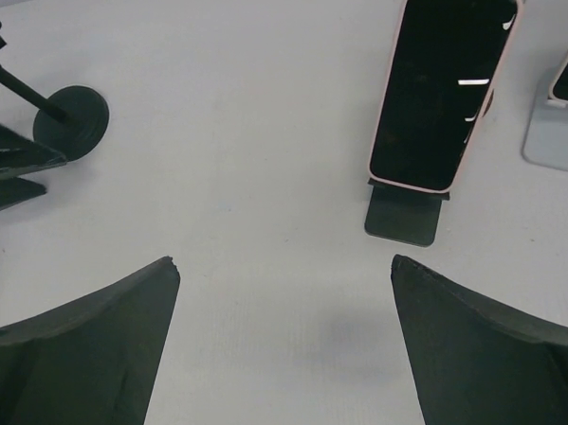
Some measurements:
> How far into the scene is the point at (397, 239), counting from the camera? Roughly is fine. Say it as you would aloud.
Fifteen inches
> How far is the point at (120, 184) from me, looking through this camera? Roughly is fine. Say it as you would aloud.
Nineteen inches
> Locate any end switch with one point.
End switch not visible
> Give the pixel coordinates of a phone.
(443, 93)
